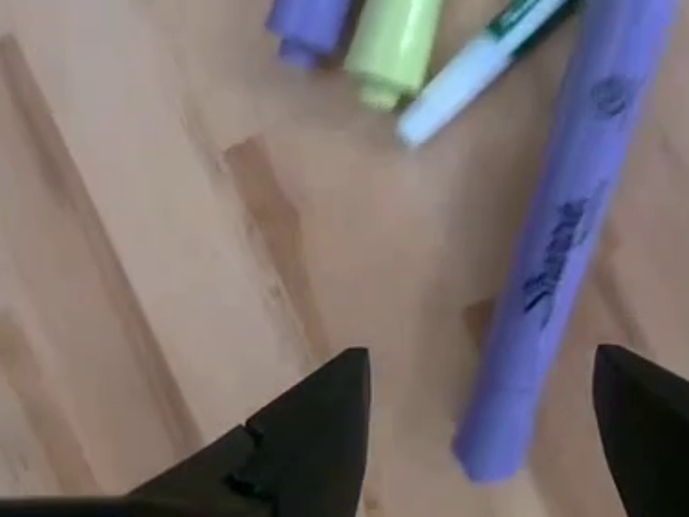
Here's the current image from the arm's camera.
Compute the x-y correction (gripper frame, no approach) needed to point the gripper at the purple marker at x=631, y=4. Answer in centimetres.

To center the purple marker at x=631, y=4 on the tool axis, the gripper moves 3.1 centimetres right and 6.4 centimetres up.

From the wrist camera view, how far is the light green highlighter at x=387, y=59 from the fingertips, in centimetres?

About 7.2 centimetres from the light green highlighter at x=387, y=59.

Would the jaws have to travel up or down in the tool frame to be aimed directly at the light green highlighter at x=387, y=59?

For pointing at the light green highlighter at x=387, y=59, the required vertical shift in the end effector's frame is up.

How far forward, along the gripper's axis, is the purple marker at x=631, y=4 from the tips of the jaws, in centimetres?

Around 3.9 centimetres to go.

